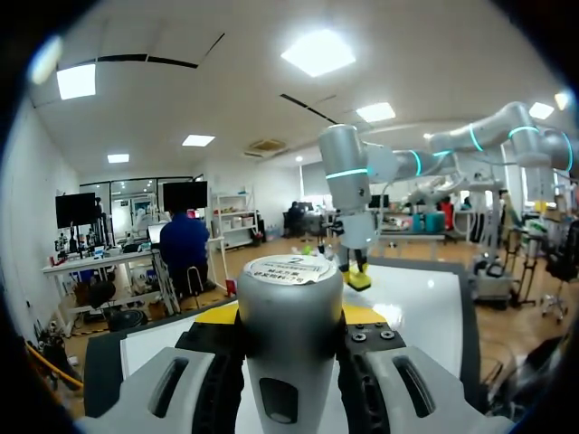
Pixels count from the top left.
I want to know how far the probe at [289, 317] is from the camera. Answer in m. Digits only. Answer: 0.07
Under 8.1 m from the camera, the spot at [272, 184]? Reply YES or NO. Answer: YES
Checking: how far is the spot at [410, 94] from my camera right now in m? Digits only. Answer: 1.98
